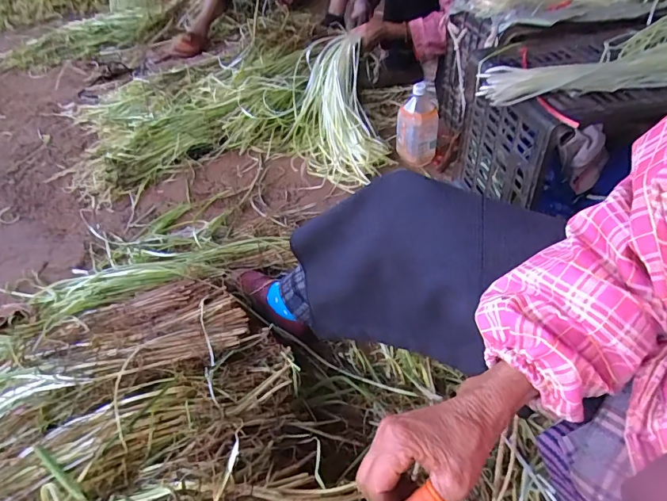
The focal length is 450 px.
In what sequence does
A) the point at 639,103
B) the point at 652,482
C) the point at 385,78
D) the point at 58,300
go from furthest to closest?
the point at 385,78, the point at 58,300, the point at 639,103, the point at 652,482

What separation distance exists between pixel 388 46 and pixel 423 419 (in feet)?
3.845

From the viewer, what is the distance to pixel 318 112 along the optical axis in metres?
1.224

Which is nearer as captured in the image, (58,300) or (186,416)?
(186,416)

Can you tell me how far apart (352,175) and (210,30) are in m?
0.973

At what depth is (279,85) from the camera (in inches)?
48.56

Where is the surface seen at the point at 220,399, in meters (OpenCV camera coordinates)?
(-0.151, 0.199, 0.597)

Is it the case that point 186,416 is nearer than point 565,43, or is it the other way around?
point 186,416

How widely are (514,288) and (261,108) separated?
98.7 centimetres

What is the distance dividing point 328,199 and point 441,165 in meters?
0.283

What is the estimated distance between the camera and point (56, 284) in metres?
0.858

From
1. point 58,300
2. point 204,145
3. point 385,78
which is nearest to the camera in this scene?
point 58,300

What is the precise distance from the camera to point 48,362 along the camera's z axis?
2.116 ft

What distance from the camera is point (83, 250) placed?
96.3 centimetres

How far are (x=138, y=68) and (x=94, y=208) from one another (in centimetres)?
69.7

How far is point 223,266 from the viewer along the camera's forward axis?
2.869 feet

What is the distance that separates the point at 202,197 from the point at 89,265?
285 mm

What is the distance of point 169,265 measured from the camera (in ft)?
2.804

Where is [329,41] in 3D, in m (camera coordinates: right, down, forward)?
(-0.010, -0.574, 1.229)

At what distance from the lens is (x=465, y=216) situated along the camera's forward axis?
0.454 metres

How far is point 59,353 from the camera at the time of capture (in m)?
0.665

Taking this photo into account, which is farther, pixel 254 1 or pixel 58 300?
pixel 254 1

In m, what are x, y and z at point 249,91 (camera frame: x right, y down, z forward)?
(-0.232, -0.436, 1.227)
